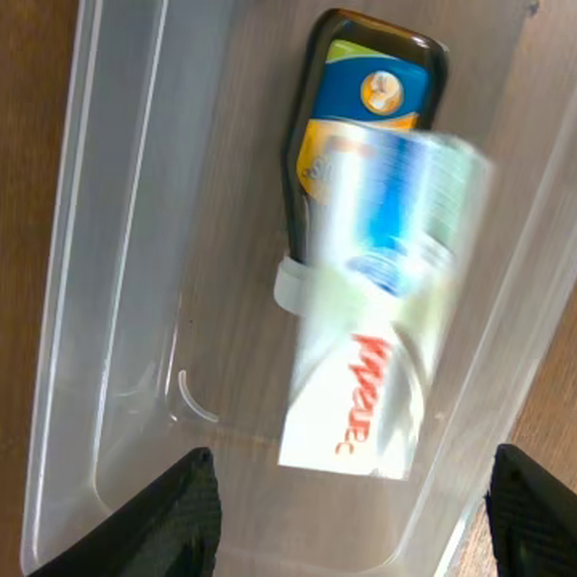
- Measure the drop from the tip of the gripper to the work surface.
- approximately 150 millimeters
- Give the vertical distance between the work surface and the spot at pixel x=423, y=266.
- approximately 56 millimeters
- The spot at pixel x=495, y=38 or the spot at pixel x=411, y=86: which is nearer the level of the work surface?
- the spot at pixel x=495, y=38
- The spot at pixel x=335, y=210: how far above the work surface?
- approximately 56 millimeters
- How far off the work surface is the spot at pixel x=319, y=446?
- approximately 53 millimeters
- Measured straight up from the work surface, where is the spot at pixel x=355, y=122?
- approximately 48 millimeters
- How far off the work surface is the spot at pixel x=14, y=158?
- approximately 0 millimeters
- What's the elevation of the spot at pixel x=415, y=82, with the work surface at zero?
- approximately 45 millimeters
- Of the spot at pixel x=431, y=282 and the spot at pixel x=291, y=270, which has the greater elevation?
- the spot at pixel x=431, y=282
